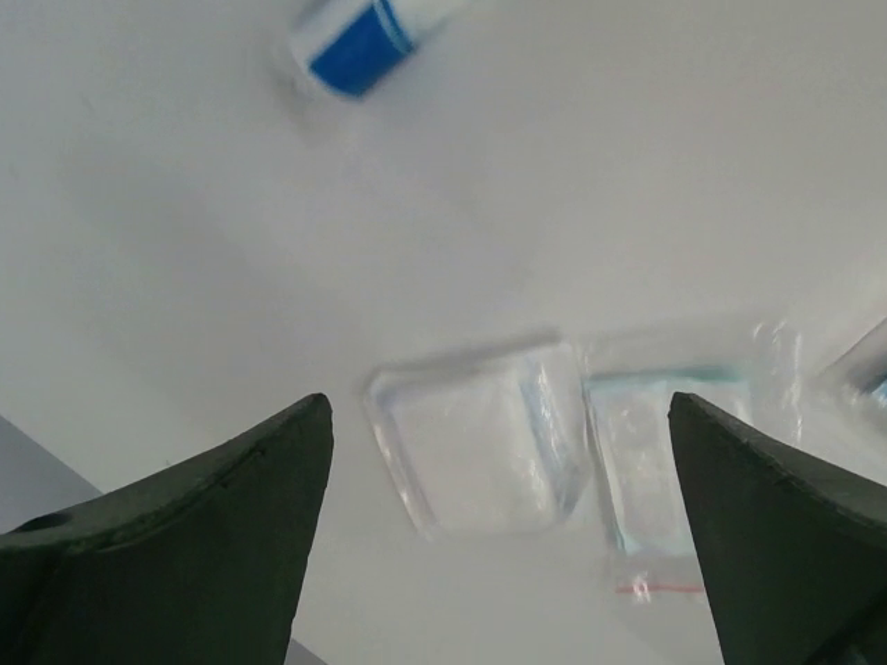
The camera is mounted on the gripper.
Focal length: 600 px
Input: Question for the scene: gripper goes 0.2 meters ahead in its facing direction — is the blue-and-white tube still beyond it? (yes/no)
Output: No
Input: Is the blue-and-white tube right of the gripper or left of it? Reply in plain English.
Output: That's left.
